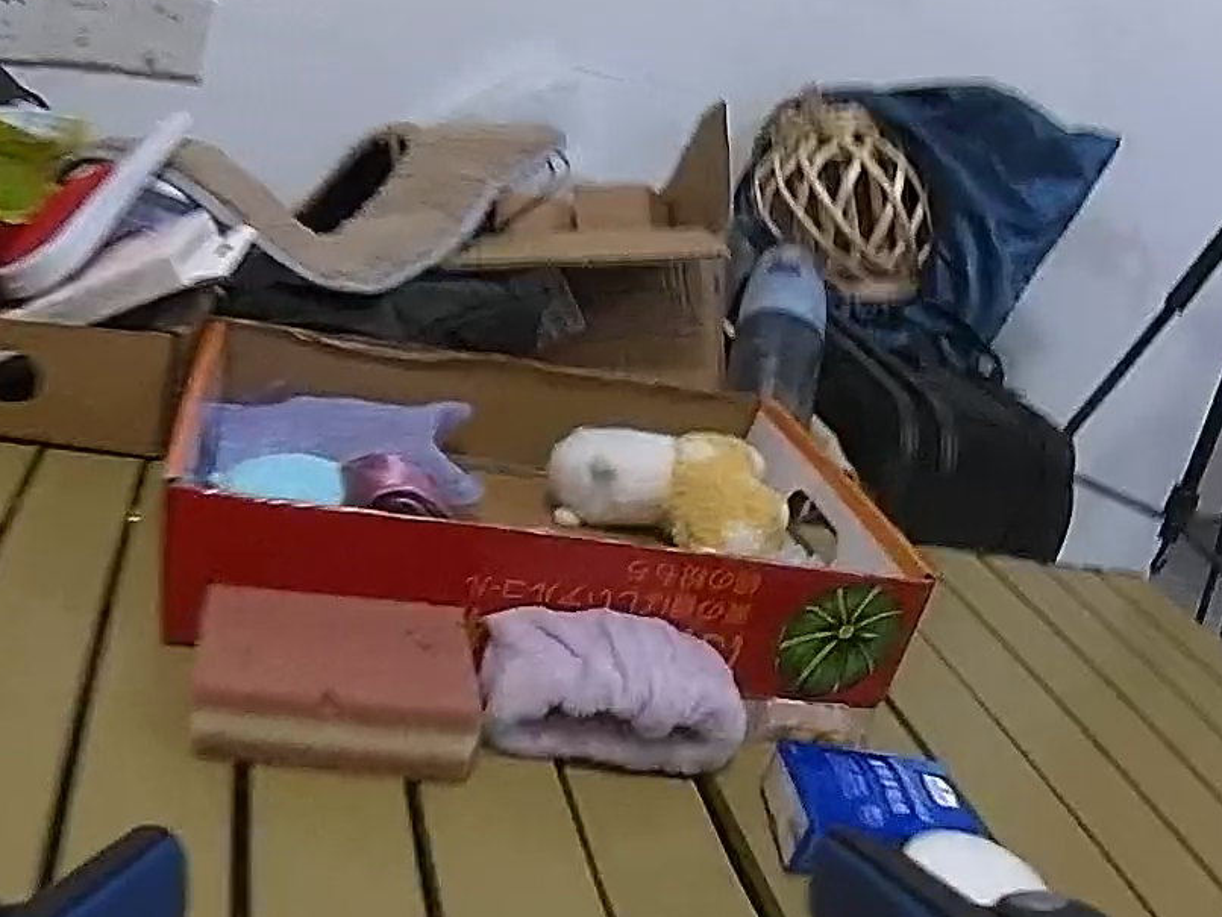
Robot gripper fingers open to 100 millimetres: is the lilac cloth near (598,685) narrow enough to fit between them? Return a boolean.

True

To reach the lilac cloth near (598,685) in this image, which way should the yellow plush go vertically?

Down.

